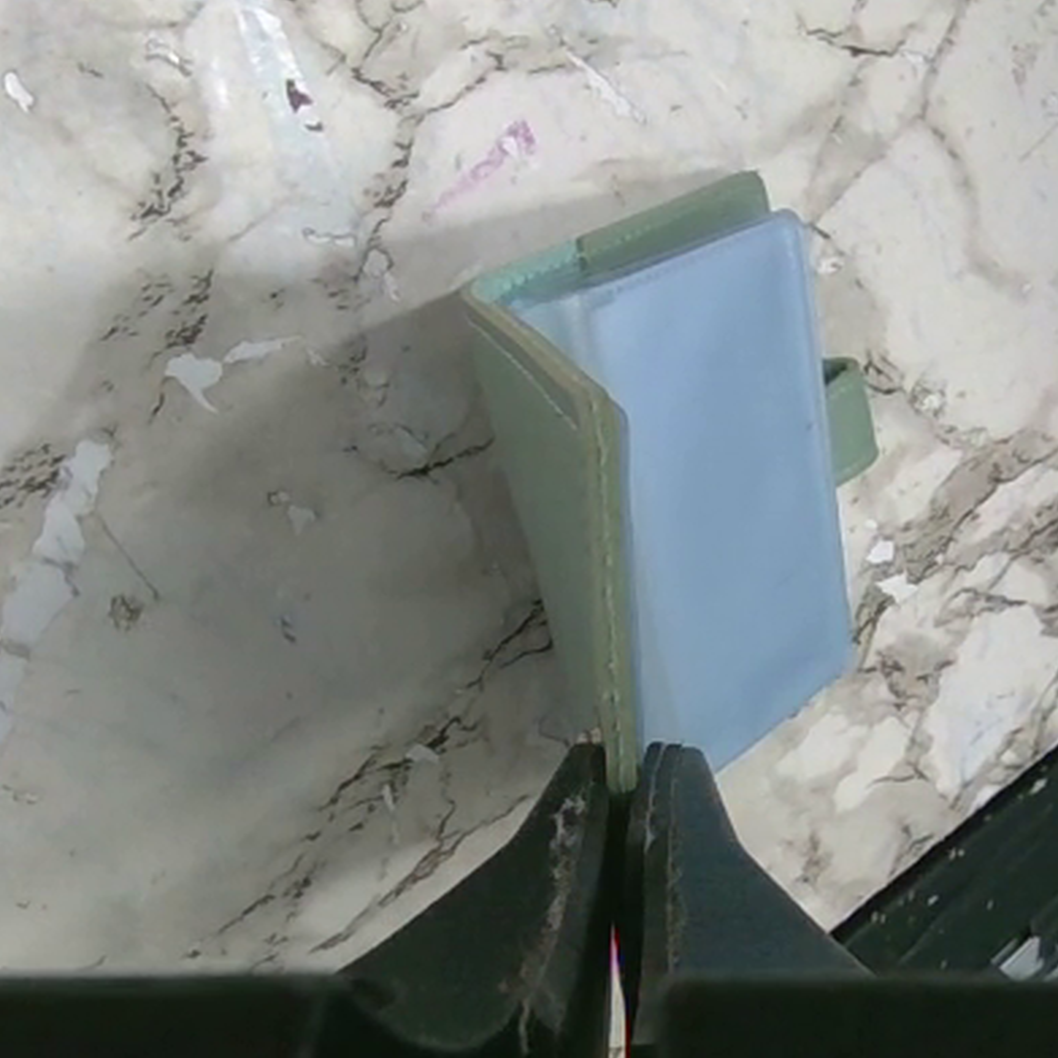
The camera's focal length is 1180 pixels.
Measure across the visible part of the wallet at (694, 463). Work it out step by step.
Actual size: about 10.2 cm
Endpoints: (620, 221), (773, 723)
Size in pixels = sqrt((773 - 620)^2 + (723 - 221)^2) = 525 px
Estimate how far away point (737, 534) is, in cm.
22.1
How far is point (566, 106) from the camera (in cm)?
21.0
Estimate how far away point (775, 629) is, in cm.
23.4
